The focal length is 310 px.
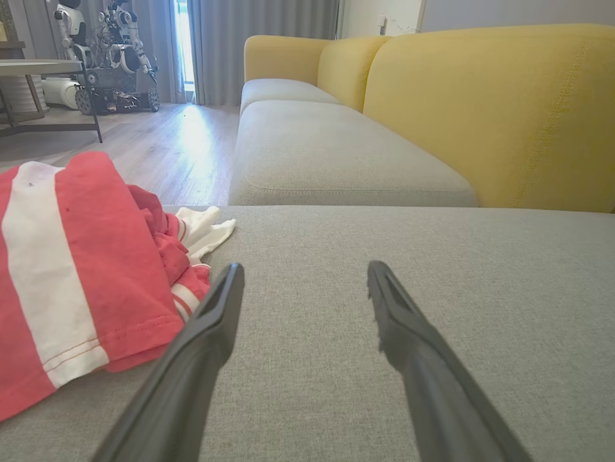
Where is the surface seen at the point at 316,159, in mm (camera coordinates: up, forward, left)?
(163, 725, -20)

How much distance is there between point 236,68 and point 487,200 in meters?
3.403

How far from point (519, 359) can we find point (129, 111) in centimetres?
341.2

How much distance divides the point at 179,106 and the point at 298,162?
3.196 m

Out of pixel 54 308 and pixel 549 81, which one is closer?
pixel 54 308

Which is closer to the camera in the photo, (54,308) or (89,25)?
(54,308)

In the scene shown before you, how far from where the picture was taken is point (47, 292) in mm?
186

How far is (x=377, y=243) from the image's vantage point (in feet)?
1.223

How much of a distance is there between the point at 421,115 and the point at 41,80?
3415 mm

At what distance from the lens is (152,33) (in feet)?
10.331

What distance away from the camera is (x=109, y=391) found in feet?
0.645

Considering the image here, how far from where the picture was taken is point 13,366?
7.12 inches

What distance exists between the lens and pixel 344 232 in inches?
15.55

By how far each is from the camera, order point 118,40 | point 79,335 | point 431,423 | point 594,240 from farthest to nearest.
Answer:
point 118,40 > point 594,240 > point 79,335 > point 431,423

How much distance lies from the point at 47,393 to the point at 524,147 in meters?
0.830

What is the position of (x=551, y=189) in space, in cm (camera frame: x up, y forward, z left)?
(9.0, 67.3, -52.9)

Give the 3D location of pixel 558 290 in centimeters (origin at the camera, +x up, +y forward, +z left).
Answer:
(-6.0, 31.0, -25.5)

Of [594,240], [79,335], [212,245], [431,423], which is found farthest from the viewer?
[594,240]

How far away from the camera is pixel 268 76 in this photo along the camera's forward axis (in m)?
2.758

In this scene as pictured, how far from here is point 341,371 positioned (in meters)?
0.220

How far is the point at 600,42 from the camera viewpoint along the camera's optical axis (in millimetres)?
564

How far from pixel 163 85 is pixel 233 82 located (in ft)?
2.458

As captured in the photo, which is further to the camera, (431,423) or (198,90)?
(198,90)
